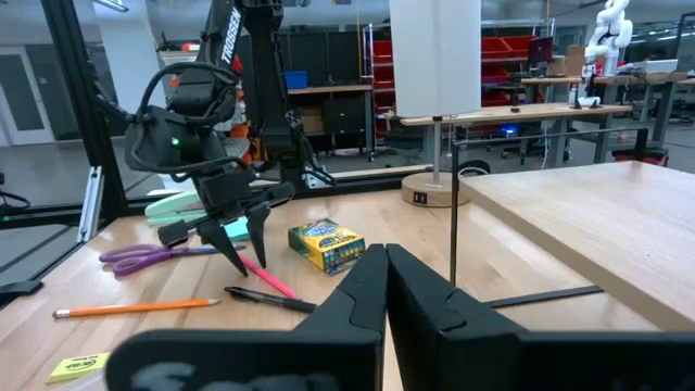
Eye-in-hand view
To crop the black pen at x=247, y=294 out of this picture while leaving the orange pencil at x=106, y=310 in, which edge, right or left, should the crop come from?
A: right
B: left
A

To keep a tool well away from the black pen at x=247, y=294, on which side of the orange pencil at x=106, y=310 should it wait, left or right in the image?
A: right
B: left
B

